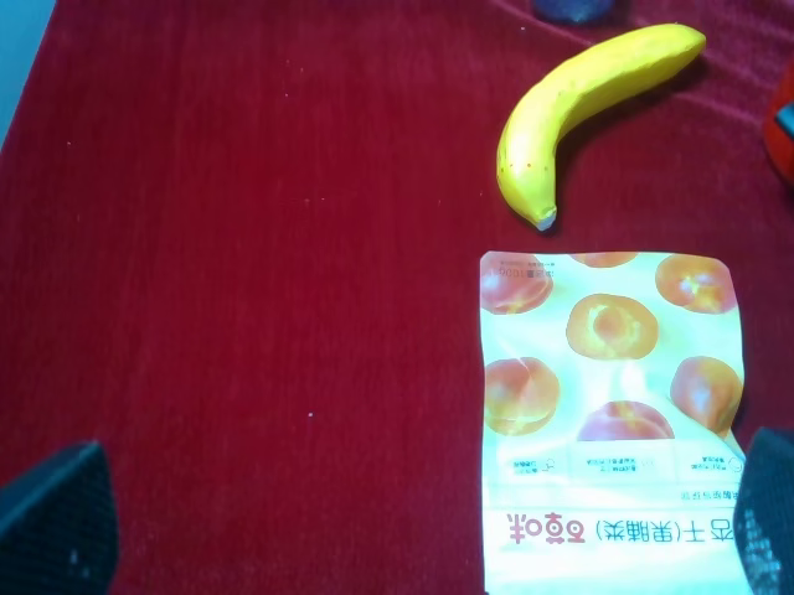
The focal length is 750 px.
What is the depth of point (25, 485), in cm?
10.3
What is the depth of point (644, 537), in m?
0.338
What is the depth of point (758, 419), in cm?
38.4
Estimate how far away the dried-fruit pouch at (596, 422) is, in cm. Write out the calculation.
Physical size ≈ 12.0 cm
Opposite edges: (484, 424), (731, 421)
Size in pixels = √((731 − 484)² + (424 − 421)²) = 247 px
Depth = focal length × physical size / size in pixels = 750 × 12.0 / 247 = 36.4 cm
